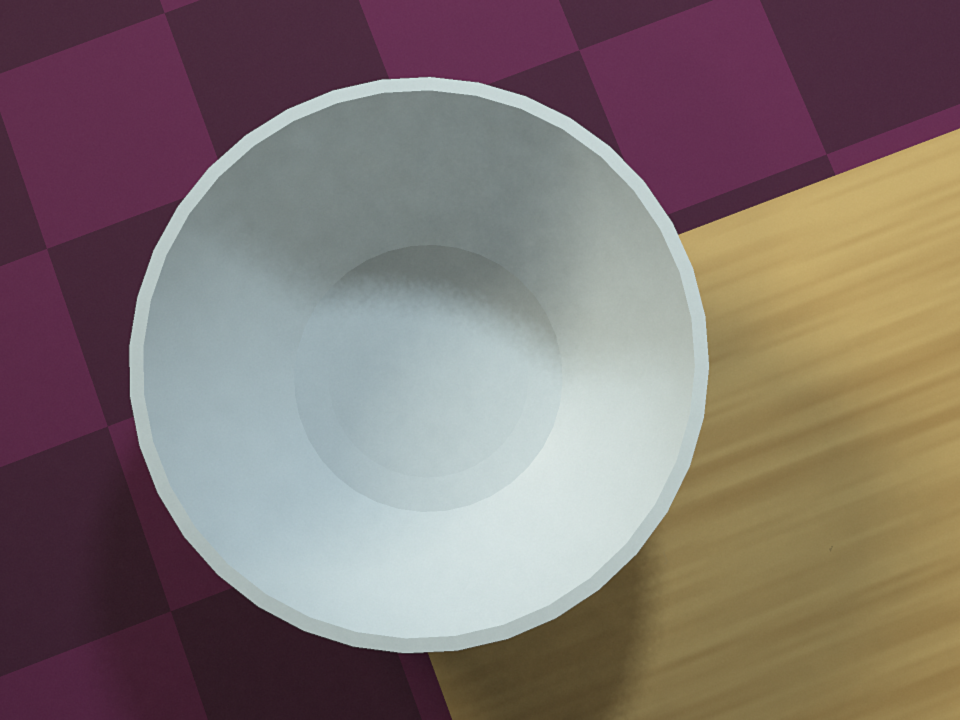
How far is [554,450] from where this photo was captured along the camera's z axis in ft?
0.96

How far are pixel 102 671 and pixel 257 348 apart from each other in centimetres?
8.7

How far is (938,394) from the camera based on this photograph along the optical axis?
30.0 cm

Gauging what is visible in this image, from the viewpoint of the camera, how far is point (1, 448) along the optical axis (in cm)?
30.2

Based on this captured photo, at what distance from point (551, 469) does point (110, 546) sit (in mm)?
110

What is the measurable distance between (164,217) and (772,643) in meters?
0.18

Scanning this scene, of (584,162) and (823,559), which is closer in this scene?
(584,162)

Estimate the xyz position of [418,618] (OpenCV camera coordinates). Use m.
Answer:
(-0.013, 0.056, 0.263)

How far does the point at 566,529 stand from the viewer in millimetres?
276

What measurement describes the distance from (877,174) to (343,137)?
135 millimetres

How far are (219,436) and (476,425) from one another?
0.201 ft

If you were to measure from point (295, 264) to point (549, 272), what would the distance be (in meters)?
0.06

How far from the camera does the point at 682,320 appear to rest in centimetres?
26.4

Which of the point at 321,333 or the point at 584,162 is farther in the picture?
the point at 321,333

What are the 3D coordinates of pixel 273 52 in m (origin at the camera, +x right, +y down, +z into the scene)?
(-0.053, -0.079, 0.314)

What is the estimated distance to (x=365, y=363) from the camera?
29.9cm

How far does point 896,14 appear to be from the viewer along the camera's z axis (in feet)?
1.03

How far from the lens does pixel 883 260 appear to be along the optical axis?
0.30 metres

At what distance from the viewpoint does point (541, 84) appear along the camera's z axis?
31.2 cm

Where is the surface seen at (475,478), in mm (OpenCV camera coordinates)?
(-1, 29, 295)
